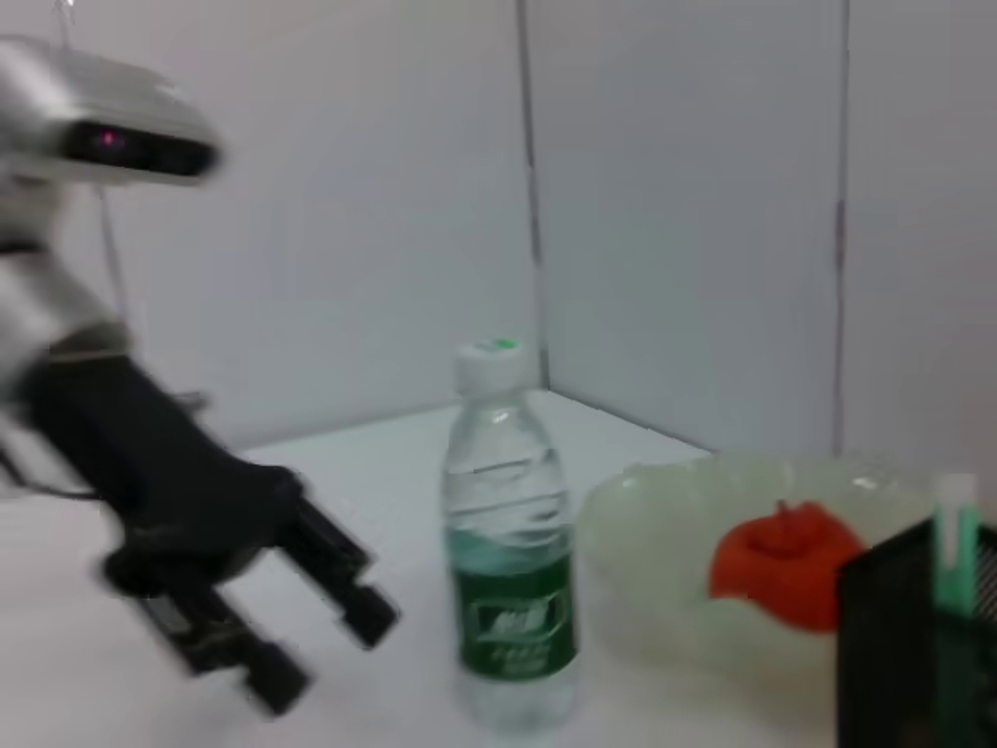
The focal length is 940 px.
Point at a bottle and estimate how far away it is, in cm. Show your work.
Position in the image: (507, 507)
Endpoints: (446, 540), (570, 531)
Apparent size = sqrt((570 - 446)**2 + (540 - 531)**2) = 124 px
Real size ~ 5.6 cm
Distance from the camera = focal length * real size / apparent size = 940 * 5.6 / 124 = 42.5 cm
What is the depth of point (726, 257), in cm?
72.9
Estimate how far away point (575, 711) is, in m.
0.45
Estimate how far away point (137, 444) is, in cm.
37.8
